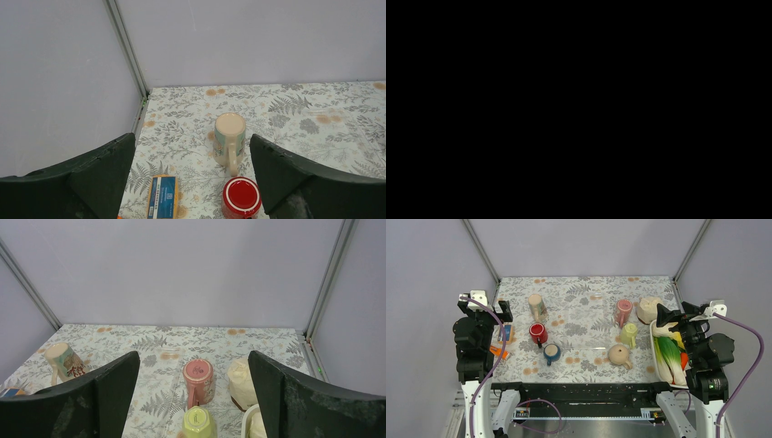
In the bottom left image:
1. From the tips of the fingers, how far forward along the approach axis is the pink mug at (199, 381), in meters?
Approx. 0.151 m
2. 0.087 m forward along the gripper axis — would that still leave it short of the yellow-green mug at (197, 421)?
No
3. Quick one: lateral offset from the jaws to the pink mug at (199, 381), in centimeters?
Right by 1.2 cm
